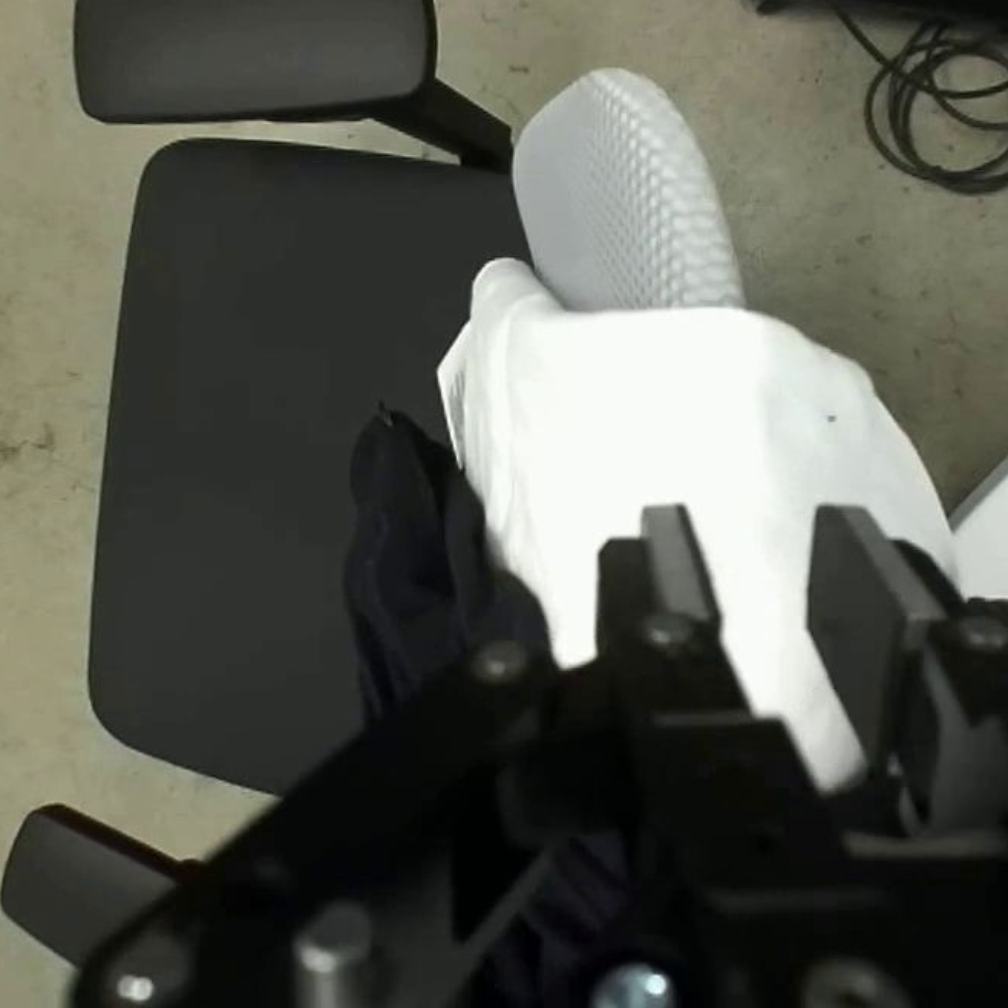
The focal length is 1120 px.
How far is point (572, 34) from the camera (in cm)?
126.4
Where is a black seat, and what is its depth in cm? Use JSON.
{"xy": [308, 252], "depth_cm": 82.4}
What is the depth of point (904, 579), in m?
0.14
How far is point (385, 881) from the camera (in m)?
0.09
